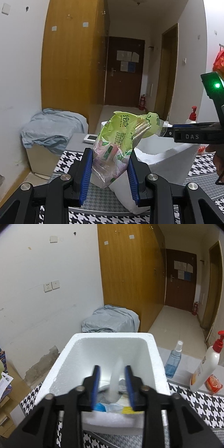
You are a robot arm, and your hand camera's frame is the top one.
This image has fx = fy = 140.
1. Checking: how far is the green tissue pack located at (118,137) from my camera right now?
0.120 meters.
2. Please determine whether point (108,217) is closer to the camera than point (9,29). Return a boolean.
True
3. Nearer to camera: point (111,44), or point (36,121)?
Point (36,121).
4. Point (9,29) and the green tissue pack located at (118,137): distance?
1.187 meters.
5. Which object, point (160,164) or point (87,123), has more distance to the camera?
Point (87,123).
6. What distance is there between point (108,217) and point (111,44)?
4.031 meters.
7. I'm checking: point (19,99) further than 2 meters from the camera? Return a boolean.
False
